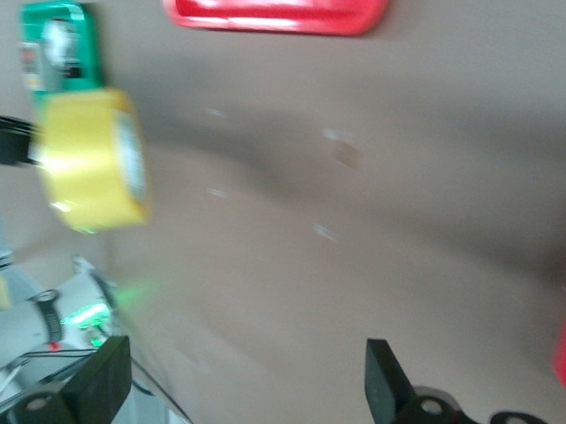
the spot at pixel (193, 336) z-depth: 81 cm
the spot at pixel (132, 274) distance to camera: 91 cm
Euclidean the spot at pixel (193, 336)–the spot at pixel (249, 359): 16 cm
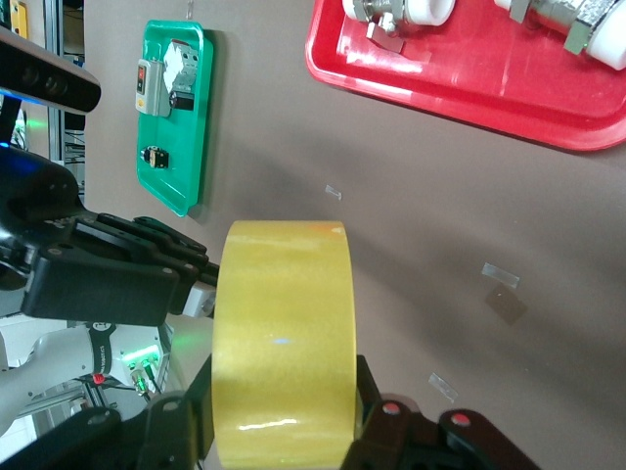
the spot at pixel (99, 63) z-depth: 109 cm
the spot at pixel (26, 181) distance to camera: 22 cm
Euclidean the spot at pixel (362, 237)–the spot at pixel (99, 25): 108 cm
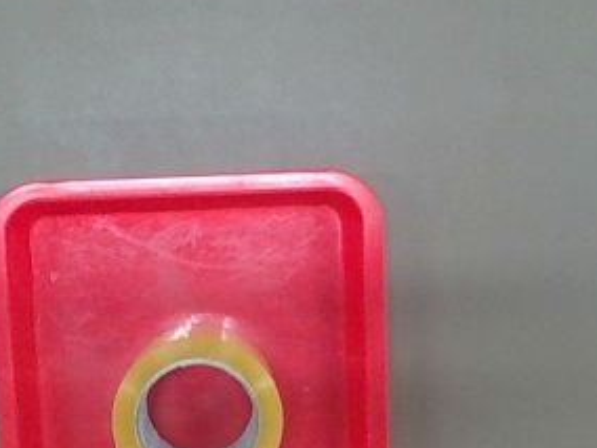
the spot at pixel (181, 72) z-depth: 56 cm
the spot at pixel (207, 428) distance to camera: 57 cm
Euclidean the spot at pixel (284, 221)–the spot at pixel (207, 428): 16 cm
